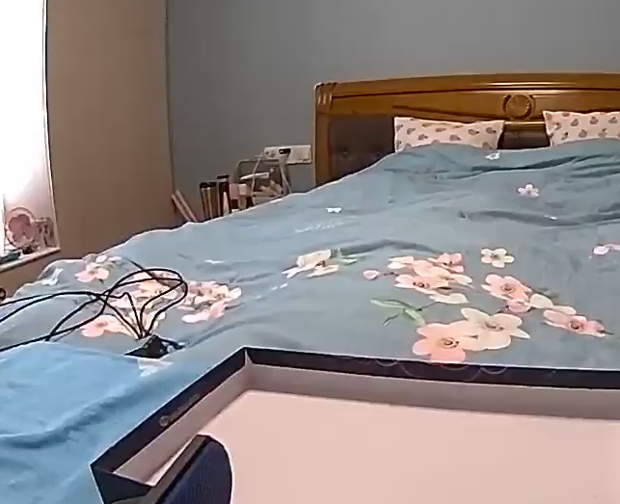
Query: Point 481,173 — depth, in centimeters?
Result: 193.3 cm or so.
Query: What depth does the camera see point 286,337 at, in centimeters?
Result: Roughly 69.5 cm.
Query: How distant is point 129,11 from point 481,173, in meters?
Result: About 1.993 m apart.
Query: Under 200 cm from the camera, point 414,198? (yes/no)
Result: Yes
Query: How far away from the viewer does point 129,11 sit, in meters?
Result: 2.765 m, roughly.
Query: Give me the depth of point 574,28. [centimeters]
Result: I'd say 207.8 cm.
